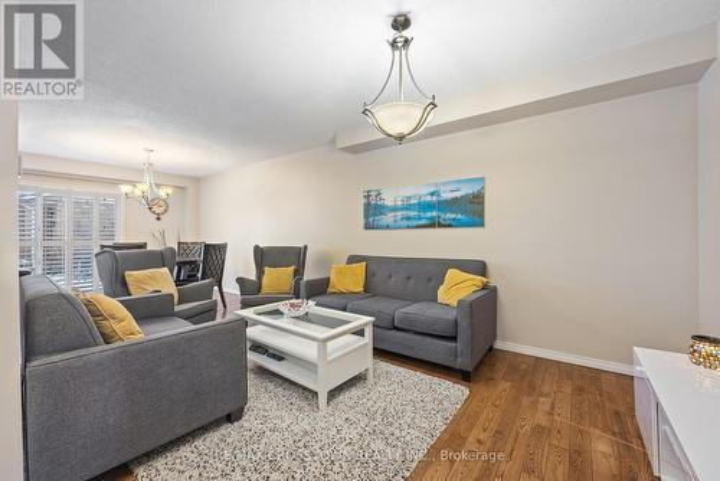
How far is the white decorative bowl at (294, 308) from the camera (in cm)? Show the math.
Opposite edges: (278, 307), (314, 307)
True size ≈ 29.0 cm
Size in the image = 314 - 278 = 36 px
Focal length ≈ 300 px
Depth = focal length * true size / size in the image = 300 * 29.0 / 36 = 241.7 cm
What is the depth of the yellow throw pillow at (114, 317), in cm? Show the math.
Opposite edges: (77, 294), (143, 335)
True size ≈ 39.6 cm
Size in the image = sqrt((143 - 77)^2 + (335 - 294)^2) = 78 px
Depth = focal length * true size / size in the image = 300 * 39.6 / 78 = 152.3 cm
